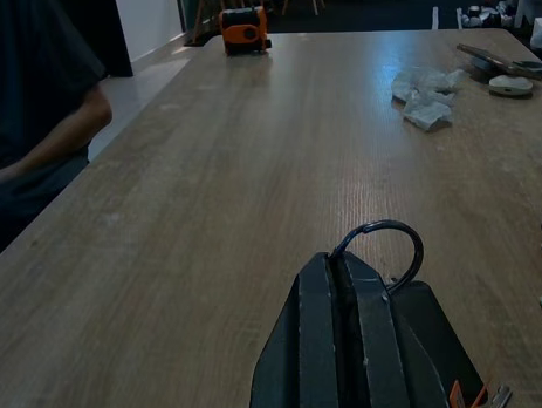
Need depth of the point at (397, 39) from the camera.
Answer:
37.0 inches from the camera.
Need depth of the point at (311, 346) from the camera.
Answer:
2.9 inches from the camera.
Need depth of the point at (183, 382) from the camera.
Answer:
11.8 inches from the camera.
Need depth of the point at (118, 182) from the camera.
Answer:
21.0 inches from the camera.
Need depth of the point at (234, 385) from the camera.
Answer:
11.6 inches from the camera.
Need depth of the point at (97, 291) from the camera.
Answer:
15.0 inches from the camera.
